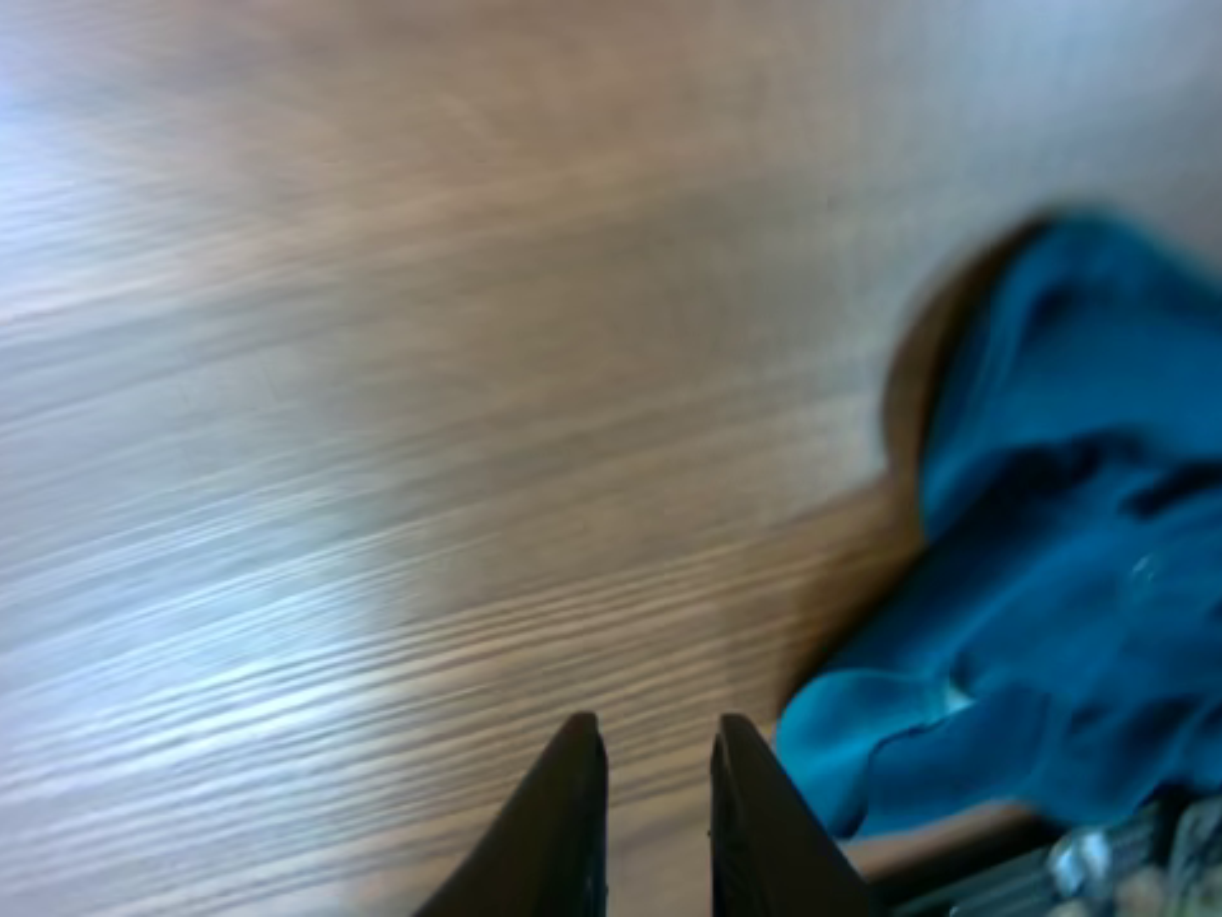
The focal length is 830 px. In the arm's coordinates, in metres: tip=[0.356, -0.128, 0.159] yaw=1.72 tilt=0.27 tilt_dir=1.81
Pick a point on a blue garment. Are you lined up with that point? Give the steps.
Blue garment: pixel (1187, 594)
Going straight down, the gripper lands at: (514, 341)
Gap right in the image ≈ 0.282 m
Gap up in the image ≈ -0.130 m
Image right, in the arm's axes = (cos(yaw), sin(yaw)) = (cos(1.72), sin(1.72)) = (-0.149, 0.989)
Image up, in the arm's axes = (-sin(yaw), cos(yaw)) = (-0.989, -0.149)
Move = gap right * image right + gap up * image up = 0.282 * (-0.149, 0.989) + (-0.130) * (-0.989, -0.149) = (0.087, 0.298) m
Target = tip + move = (0.356, -0.128) + (0.087, 0.298) = (0.443, 0.170) m
Distance to move = sqrt(0.087^2 + 0.298^2) = 0.310 m
Lined up (within 0.02 m)? 0.310 >= 0.02, so no
